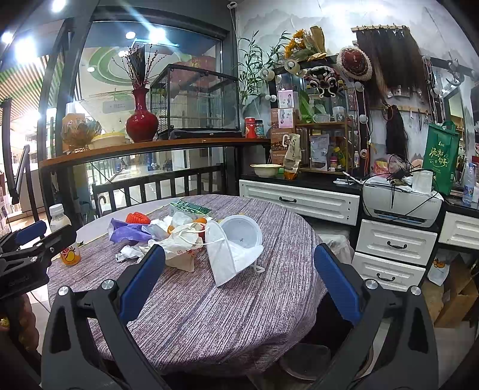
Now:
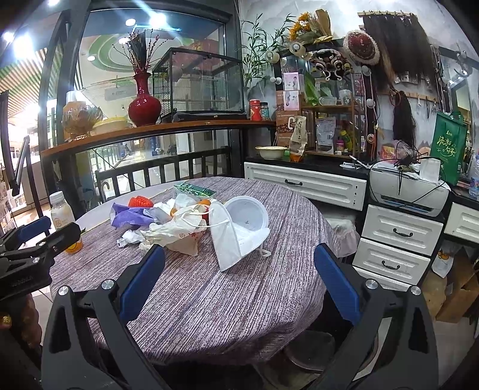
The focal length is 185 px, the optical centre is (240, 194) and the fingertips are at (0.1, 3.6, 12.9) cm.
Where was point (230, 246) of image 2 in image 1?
[225, 263]
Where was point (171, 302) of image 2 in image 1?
[169, 315]
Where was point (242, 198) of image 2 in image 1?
[237, 217]
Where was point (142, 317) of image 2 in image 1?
[141, 329]
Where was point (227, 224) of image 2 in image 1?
[222, 242]
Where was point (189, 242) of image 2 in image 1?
[186, 258]
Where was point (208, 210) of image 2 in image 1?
[204, 228]
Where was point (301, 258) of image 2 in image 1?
[293, 273]
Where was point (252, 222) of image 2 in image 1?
[246, 240]
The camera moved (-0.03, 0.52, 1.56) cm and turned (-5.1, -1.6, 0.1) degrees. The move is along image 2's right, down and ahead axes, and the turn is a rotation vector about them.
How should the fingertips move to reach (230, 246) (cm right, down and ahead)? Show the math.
Same point in image 1: (225, 263)
Lens distortion: small
With the camera's turn undone = (225, 263) rotated by (5.1, 1.6, -0.1) degrees = (231, 245)
Parallax in x = 231 - 230 = 1 px, too small to triangulate
Depth by eye ≈ 25.4 cm
Right of the camera ≈ -1.4 cm
Down from the camera ≈ 7.3 cm
Offset = (right, down, depth) - fingertips = (-1.4, 7.3, 25.4) - (0.1, 3.6, 12.9) = (-1.5, 3.7, 12.5) cm
If I closed now, would that point be between the fingertips? no
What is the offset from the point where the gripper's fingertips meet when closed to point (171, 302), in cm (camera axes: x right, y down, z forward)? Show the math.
Same point in image 1: (169, 315)
Lens distortion: too large to triangulate
Depth by eye ≈ 20.9 cm
Right of the camera ≈ -9.4 cm
Down from the camera ≈ 14.8 cm
Offset = (right, down, depth) - fingertips = (-9.4, 14.8, 20.9) - (0.1, 3.6, 12.9) = (-9.5, 11.2, 8.0) cm
If I closed now, would that point be between the fingertips? no
